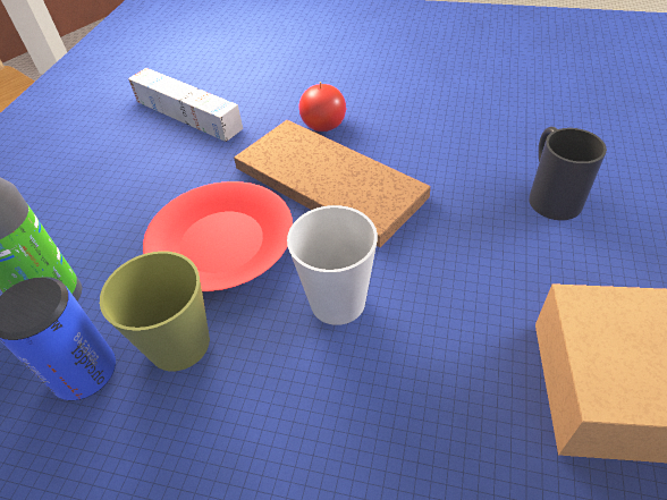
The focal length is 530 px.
Could you estimate how far the point at column 298, row 244 is from the camera?
A. 93.7 inches
B. 57.0 inches
C. 34.7 inches
D. 21.1 inches
Answer: D.
depth from camera for the point at column 39, row 253
A. 65.0 inches
B. 113.4 inches
C. 37.2 inches
D. 21.3 inches
Answer: D.
Compare the mug at pixel column 565, row 177 with the box at pixel column 187, row 103: which one is closer to the camera?
A. the box
B. the mug
Answer: B.
Given 20 inches, is the plate at pixel column 222, row 231 nearer the camera than that?
A. No
B. Yes
Answer: A.
Which is nearest the camera out of the point at column 237, row 161 and the point at column 293, row 437?
A. the point at column 293, row 437
B. the point at column 237, row 161
Answer: A.
